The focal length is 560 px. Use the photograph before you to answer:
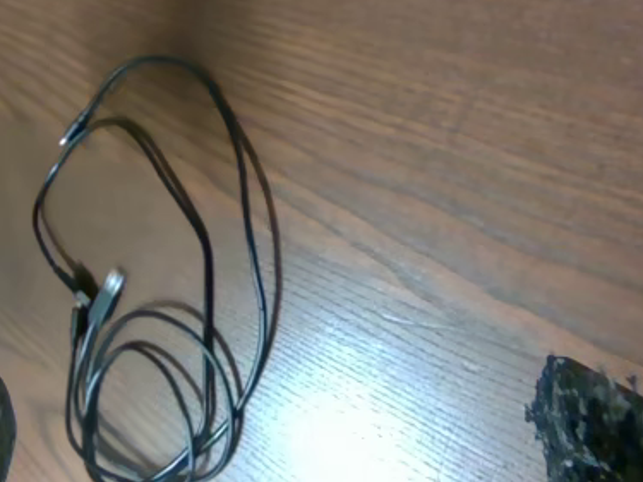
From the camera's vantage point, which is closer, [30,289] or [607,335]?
[607,335]

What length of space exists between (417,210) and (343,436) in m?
0.137

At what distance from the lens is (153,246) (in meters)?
0.380

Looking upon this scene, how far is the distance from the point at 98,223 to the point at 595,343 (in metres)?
0.326

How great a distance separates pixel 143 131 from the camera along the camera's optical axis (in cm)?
38.0

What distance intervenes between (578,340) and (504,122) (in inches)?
4.30

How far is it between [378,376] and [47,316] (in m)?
0.278

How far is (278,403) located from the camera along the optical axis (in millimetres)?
344

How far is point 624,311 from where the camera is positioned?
268 mm

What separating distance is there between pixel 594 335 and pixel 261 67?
0.758 ft

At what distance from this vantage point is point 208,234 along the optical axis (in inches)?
14.19

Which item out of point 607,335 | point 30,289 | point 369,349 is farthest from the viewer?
point 30,289

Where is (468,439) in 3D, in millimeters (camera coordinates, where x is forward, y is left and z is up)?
(298, -74, -102)

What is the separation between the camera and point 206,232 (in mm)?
361

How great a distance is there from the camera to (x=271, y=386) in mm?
346

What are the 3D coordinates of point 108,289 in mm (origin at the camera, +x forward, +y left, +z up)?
(398, 158, -36)

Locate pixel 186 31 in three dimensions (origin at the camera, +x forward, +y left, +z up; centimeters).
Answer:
(36.2, 9.1, 14.1)

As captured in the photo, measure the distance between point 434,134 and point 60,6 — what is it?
0.314m

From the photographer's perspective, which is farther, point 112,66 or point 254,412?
point 112,66

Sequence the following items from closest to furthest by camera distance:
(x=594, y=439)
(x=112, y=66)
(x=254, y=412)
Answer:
(x=594, y=439) → (x=254, y=412) → (x=112, y=66)

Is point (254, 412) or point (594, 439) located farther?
point (254, 412)

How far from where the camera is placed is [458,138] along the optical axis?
0.963ft

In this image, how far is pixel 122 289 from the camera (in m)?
0.394
